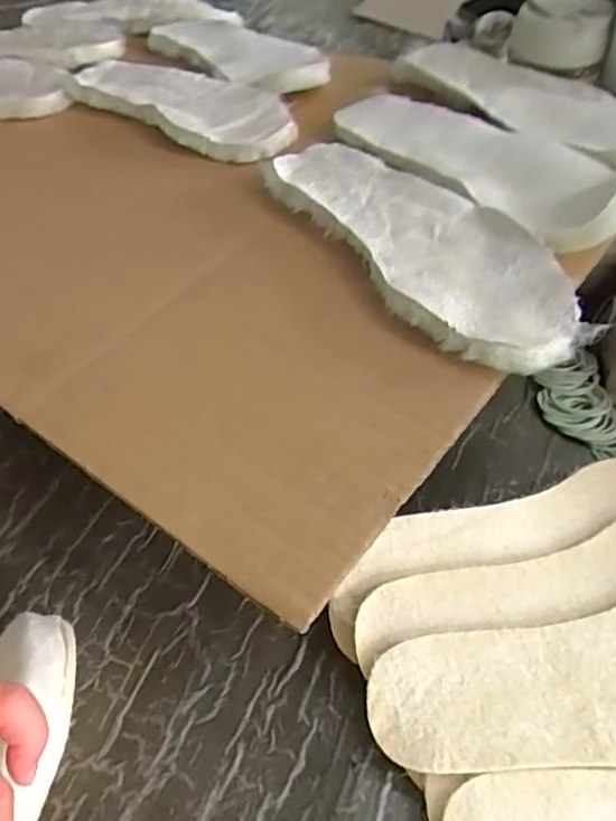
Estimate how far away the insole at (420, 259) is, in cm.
42.3
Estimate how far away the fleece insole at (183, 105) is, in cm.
60.7
